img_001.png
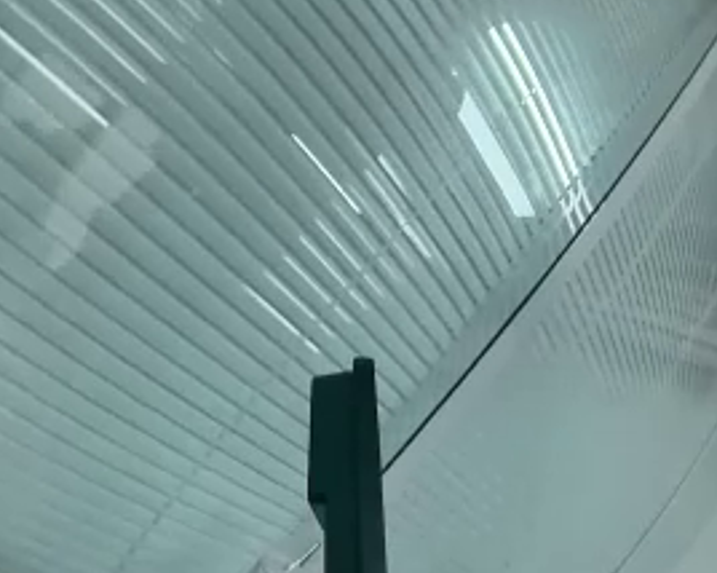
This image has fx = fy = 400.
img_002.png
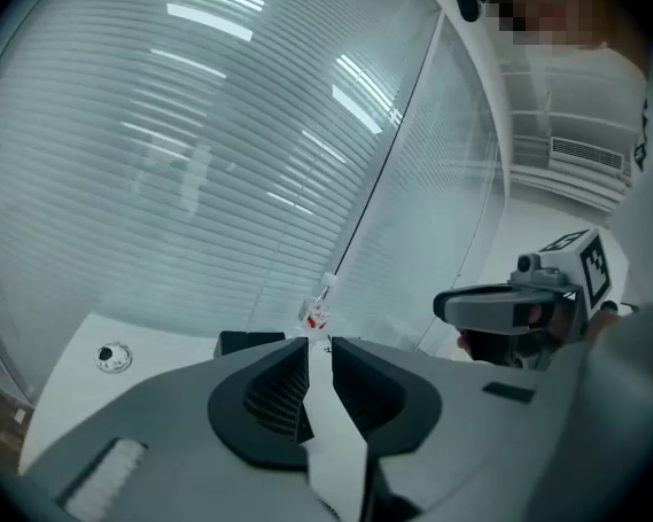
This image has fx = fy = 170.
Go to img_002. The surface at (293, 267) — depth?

41.0 centimetres

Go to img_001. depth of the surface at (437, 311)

44.0 centimetres

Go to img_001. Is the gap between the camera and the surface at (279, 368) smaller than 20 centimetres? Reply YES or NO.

NO

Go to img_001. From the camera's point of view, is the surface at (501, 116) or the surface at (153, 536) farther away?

the surface at (501, 116)

